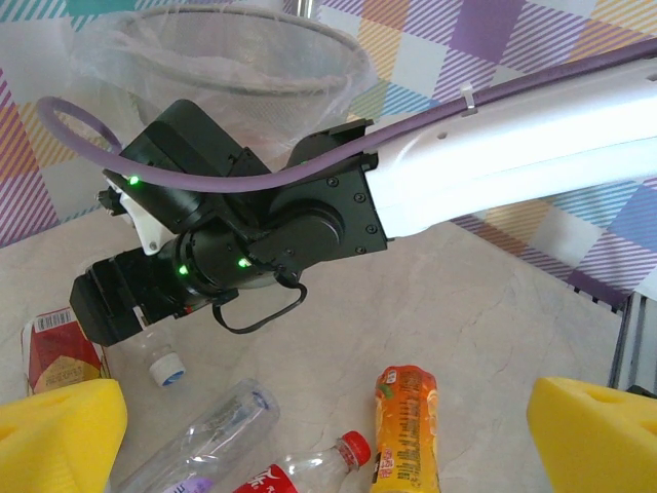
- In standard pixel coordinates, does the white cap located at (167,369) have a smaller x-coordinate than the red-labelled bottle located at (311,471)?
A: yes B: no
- A
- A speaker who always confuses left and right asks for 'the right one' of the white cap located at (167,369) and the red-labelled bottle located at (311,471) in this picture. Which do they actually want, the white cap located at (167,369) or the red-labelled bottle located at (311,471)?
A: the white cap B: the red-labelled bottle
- A
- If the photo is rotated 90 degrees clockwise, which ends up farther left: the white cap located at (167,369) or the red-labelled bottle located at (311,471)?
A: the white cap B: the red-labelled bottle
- B
